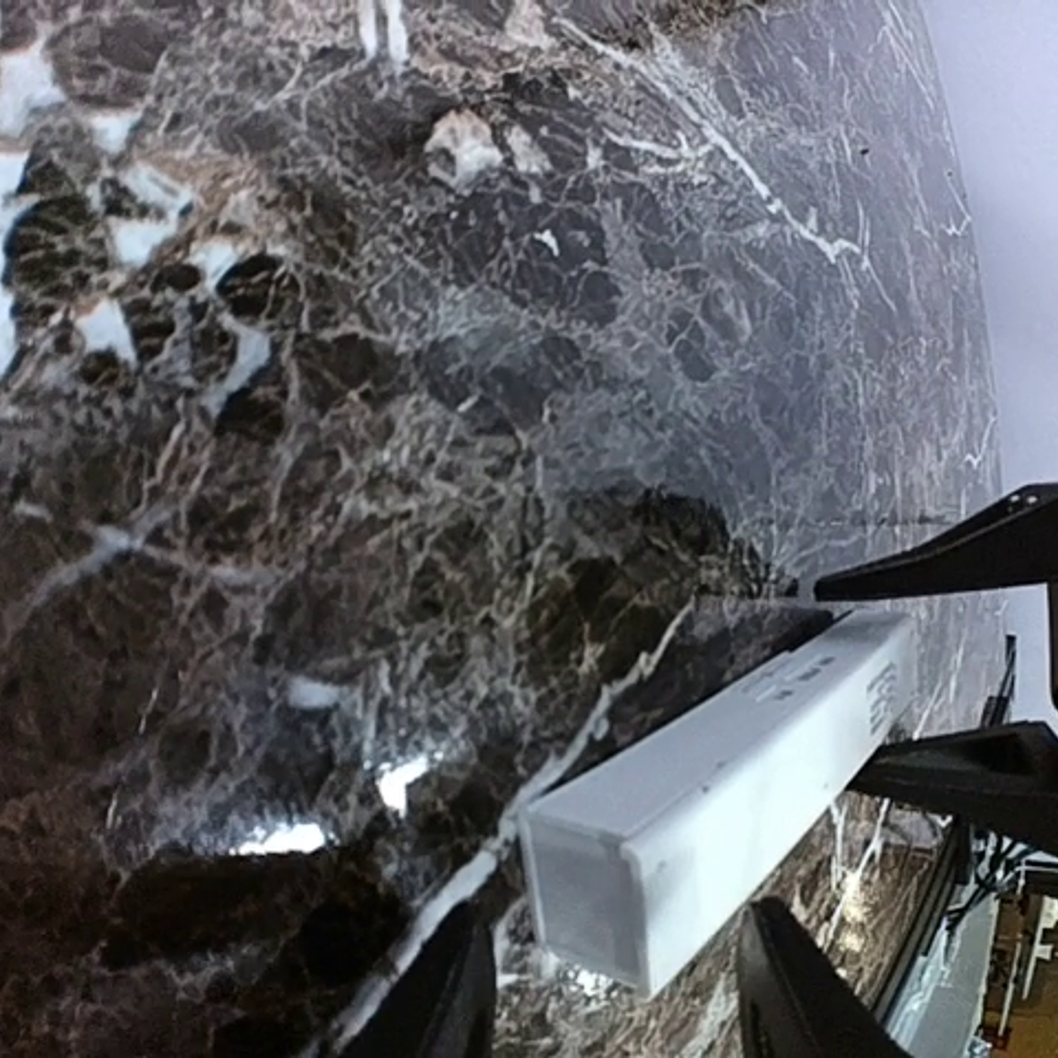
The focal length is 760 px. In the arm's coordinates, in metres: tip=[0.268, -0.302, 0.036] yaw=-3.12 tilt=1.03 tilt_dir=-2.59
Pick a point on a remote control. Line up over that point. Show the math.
Remote control: at (642, 847)
Where the gripper would land: (484, 887)
Gap right in the image ~ 0.007 m
Gap up in the image ~ 0.011 m
Image right, in the arm's axes = (cos(yaw), sin(yaw)) = (cos(-3.12), sin(-3.12)) = (-1.000, -0.022)
Image up, in the arm's axes = (-sin(yaw), cos(yaw)) = (0.022, -1.000)
Move = gap right * image right + gap up * image up = 0.007 * (-1.000, -0.022) + 0.011 * (0.022, -1.000) = (-0.007, -0.011) m
Target = tip + move = (0.268, -0.302) + (-0.007, -0.011) = (0.261, -0.313) m
Distance to move = sqrt((-0.007)**2 + (-0.011)**2) = 0.013 m
Lined up to begin with (within 0.02 m)? 0.013 < 0.02, so yes
